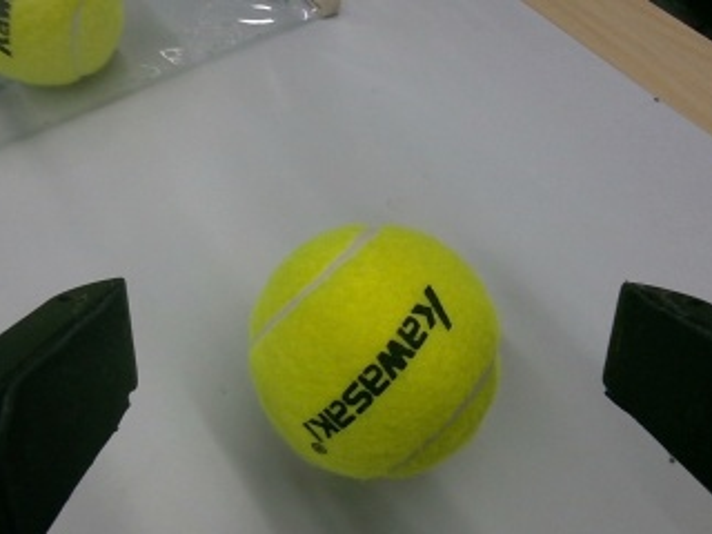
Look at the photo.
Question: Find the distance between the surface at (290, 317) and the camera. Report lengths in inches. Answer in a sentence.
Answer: Looking through the camera, the surface at (290, 317) is about 4.3 inches away.

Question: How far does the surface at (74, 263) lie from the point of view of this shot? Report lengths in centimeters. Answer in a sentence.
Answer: The surface at (74, 263) has a depth from the camera of 17.1 centimeters.

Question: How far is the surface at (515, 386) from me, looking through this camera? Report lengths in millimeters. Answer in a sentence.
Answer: The z-distance from the camera to the surface at (515, 386) is 165 millimeters.

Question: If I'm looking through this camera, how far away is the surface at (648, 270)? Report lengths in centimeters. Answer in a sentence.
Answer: The estimated depth of the surface at (648, 270) from the camera is 19.2 centimeters.

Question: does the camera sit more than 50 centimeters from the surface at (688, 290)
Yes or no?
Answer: no

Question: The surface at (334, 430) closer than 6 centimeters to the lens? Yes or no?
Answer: no

